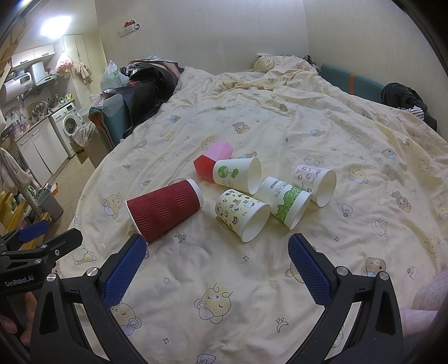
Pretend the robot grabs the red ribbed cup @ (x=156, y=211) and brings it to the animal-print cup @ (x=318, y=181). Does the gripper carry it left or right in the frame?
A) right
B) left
A
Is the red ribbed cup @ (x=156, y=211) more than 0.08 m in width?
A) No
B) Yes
A
